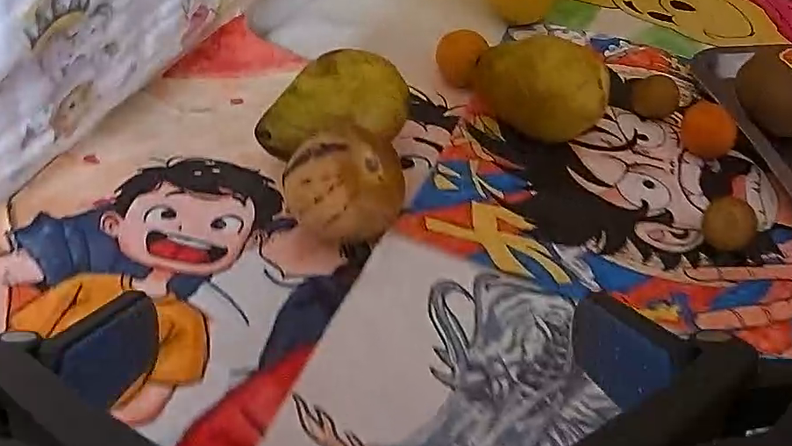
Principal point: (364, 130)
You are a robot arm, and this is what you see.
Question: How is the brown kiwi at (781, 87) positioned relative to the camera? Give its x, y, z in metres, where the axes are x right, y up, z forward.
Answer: (0.247, 0.031, 0.329)

